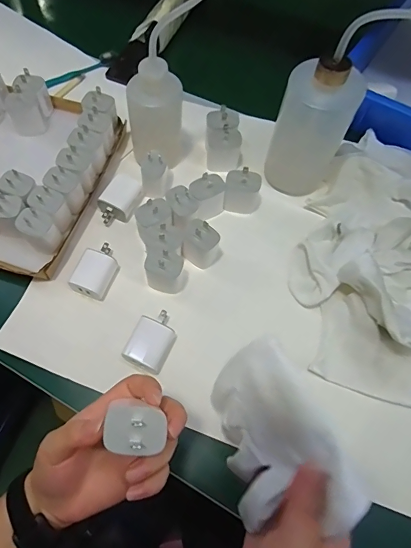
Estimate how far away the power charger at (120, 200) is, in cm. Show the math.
Opposite edges: (134, 178), (104, 224)
True span ≈ 6.8 cm
Span in pixels = √((134 - 104)² + (224 - 178)²) = 55 px
Focal length ≈ 400 px
Depth = focal length · true span / span in pixels = 400 · 6.8 / 55 = 49.5 cm
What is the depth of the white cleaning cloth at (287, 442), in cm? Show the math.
Opposite edges: (241, 348), (341, 536)
True span ≈ 14.7 cm
Span in pixels = √((341 - 241)² + (536 - 348)²) = 213 px
Depth = focal length · true span / span in pixels = 400 · 14.7 / 213 = 27.6 cm
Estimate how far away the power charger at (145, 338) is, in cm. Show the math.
Opposite edges: (166, 311), (139, 366)
True span ≈ 6.5 cm
Span in pixels = √((166 - 139)² + (366 - 311)²) = 61 px
Depth = focal length · true span / span in pixels = 400 · 6.5 / 61 = 42.6 cm
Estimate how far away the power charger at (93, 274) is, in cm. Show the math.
Opposite edges: (107, 242), (82, 293)
True span ≈ 6.6 cm
Span in pixels = √((107 - 82)² + (293 - 242)²) = 57 px
Depth = focal length · true span / span in pixels = 400 · 6.6 / 57 = 46.3 cm
